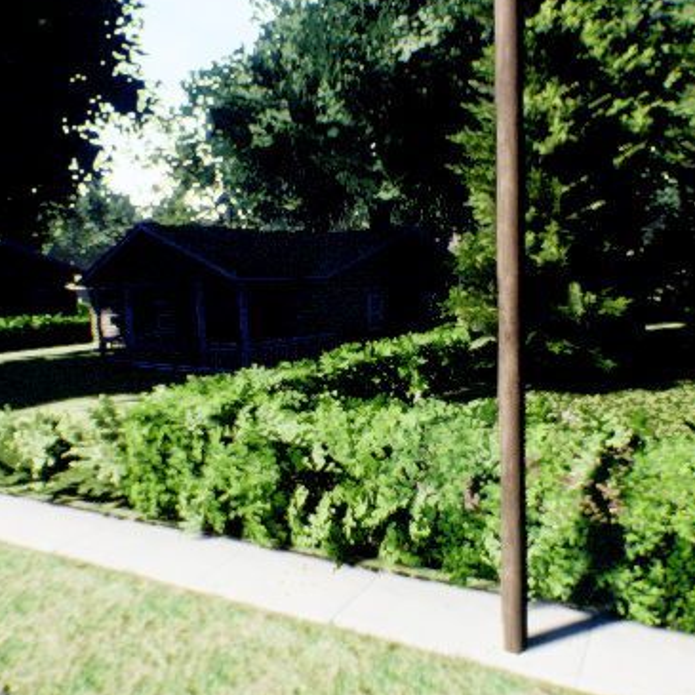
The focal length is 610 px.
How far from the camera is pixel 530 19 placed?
16423 mm

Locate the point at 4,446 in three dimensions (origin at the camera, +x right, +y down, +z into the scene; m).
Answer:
(-5.68, 1.68, 10.58)

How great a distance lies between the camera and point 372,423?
6.82m

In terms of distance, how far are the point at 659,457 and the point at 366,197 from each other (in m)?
32.2

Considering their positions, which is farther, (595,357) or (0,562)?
(595,357)

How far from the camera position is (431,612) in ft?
18.7

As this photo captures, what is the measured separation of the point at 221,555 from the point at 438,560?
257cm

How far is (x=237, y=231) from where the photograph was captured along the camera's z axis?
1092 inches

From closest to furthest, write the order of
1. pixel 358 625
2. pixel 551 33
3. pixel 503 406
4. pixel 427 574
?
1. pixel 503 406
2. pixel 358 625
3. pixel 427 574
4. pixel 551 33

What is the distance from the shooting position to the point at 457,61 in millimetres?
32950

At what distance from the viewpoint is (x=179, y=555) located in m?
7.35

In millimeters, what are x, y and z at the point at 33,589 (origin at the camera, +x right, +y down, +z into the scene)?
(-3341, 2612, 6711)

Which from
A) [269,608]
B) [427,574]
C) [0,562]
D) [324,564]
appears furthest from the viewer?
[0,562]

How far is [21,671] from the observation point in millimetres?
5240

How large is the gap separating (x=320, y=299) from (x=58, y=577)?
20.1 meters

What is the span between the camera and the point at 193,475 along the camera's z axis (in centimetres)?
844

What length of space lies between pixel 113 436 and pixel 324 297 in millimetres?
16937

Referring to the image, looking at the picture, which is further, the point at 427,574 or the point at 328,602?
the point at 427,574

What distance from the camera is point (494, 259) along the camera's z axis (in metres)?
16.3

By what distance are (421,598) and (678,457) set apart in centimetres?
278

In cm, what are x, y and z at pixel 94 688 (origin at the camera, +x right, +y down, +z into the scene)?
(-200, 273, 493)

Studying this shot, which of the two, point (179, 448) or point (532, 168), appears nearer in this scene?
point (179, 448)

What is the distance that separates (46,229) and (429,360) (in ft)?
160
